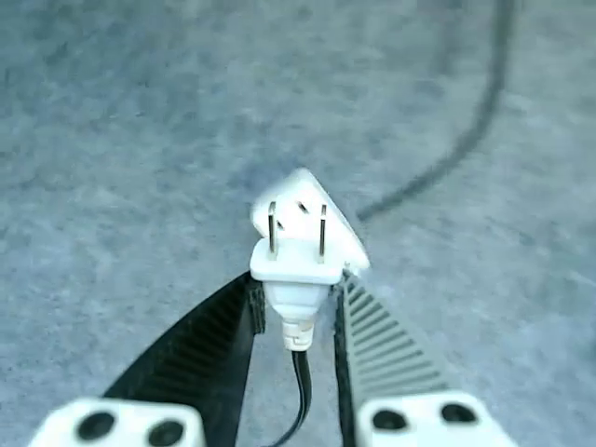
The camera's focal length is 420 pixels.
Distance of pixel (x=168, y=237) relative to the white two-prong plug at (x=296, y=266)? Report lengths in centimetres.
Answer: 10.0 centimetres
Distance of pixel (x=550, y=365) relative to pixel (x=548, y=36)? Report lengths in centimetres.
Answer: 16.4 centimetres
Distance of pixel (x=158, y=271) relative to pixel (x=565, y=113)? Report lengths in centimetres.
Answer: 19.9 centimetres
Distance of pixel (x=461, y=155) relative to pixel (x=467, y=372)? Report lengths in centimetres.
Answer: 11.7 centimetres
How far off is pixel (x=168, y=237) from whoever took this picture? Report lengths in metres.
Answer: 0.201 metres
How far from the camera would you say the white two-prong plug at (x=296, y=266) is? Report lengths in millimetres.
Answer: 122 millimetres
